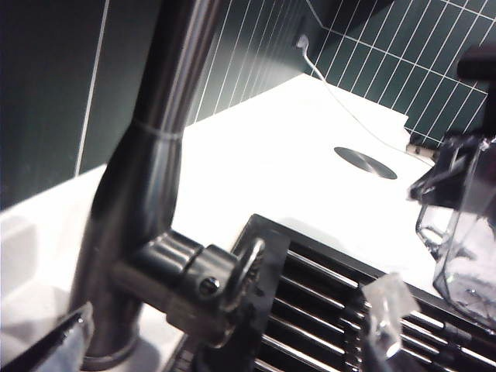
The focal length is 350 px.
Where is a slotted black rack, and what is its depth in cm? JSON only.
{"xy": [319, 306], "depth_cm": 40.2}
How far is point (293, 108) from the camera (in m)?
1.180
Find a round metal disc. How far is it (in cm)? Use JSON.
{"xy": [359, 159], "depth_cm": 88.9}
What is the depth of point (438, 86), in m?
1.757
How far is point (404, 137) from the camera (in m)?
1.513
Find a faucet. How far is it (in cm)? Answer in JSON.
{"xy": [135, 263], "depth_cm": 16.8}
